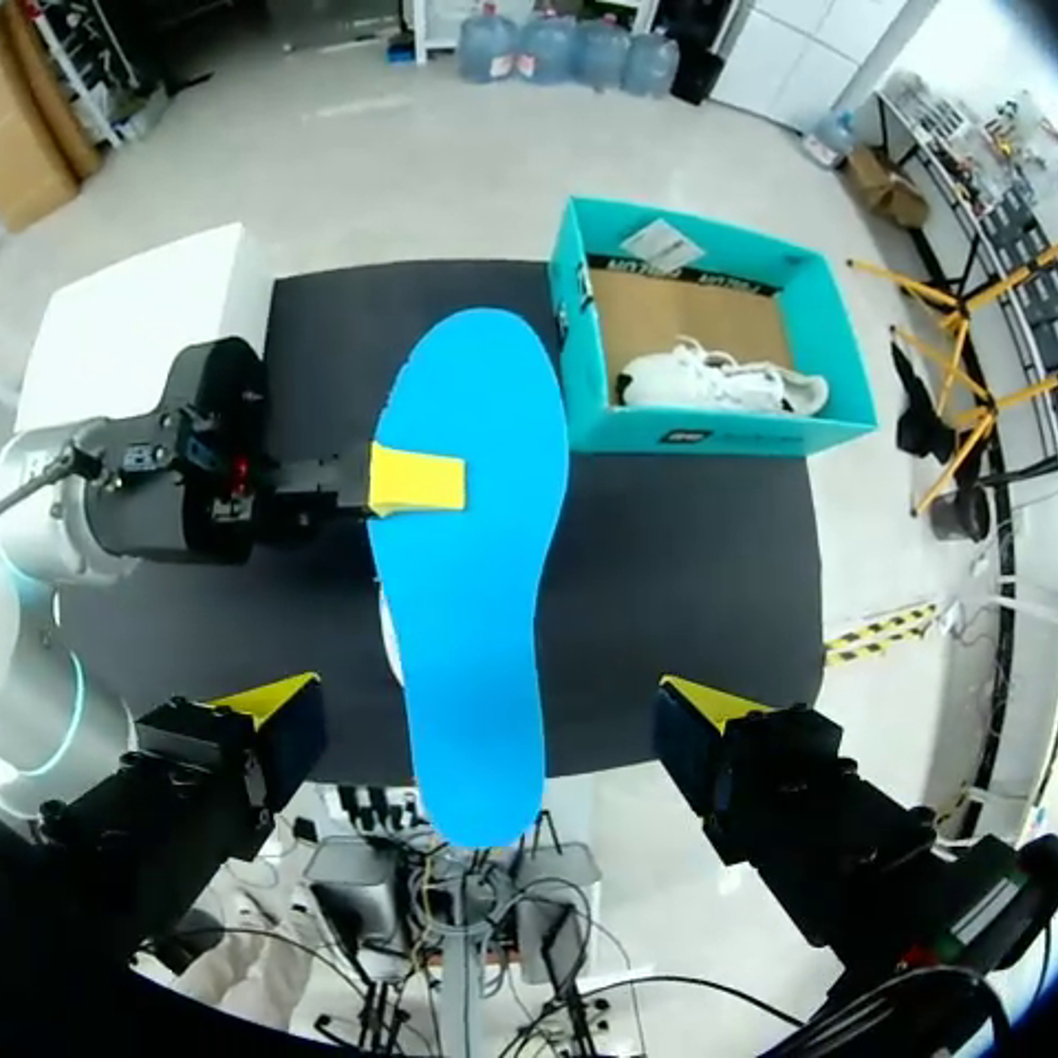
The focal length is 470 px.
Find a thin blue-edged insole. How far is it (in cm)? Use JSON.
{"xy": [477, 397], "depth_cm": 21.0}
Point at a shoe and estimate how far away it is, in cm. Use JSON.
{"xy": [693, 375], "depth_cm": 51.3}
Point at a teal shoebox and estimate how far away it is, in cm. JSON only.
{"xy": [644, 276], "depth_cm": 60.9}
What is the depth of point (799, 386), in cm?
51.1
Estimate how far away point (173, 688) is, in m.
0.506
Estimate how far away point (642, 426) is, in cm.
47.0
